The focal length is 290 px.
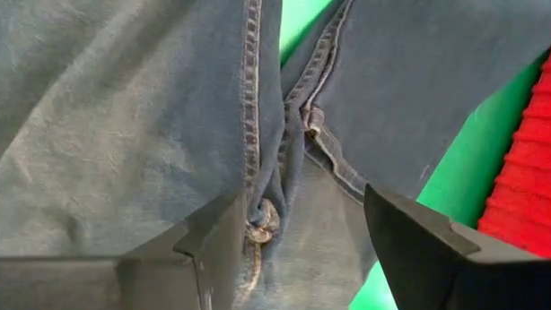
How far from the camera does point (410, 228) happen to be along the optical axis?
7.6cm

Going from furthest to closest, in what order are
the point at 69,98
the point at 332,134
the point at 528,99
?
the point at 528,99, the point at 332,134, the point at 69,98

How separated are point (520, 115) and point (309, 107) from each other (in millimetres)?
346

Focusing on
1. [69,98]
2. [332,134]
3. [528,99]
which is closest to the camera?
[69,98]

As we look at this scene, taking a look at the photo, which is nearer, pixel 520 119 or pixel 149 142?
pixel 149 142

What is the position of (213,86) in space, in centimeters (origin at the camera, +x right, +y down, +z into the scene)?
(-4.2, -4.6, 19.5)

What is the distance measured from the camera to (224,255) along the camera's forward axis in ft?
0.253

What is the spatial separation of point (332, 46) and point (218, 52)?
0.345 feet

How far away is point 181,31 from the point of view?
0.184 metres

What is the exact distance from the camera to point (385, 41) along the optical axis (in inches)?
11.37

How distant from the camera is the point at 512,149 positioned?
37.8 cm

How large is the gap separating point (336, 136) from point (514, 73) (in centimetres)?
24.9

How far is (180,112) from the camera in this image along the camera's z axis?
7.50 inches

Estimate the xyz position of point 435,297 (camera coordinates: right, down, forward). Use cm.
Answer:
(3.7, 3.3, 6.7)

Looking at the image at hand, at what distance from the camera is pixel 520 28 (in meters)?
0.310

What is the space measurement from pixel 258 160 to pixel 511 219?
35.6cm

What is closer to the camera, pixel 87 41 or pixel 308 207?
pixel 87 41

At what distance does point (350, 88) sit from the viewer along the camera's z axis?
0.275 m

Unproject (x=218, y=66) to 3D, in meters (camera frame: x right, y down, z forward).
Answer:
(-0.038, -0.060, 0.195)

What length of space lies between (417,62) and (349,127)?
11.3 cm

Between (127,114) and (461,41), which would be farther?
(461,41)

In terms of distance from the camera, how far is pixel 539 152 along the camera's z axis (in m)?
0.351

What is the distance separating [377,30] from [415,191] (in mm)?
199
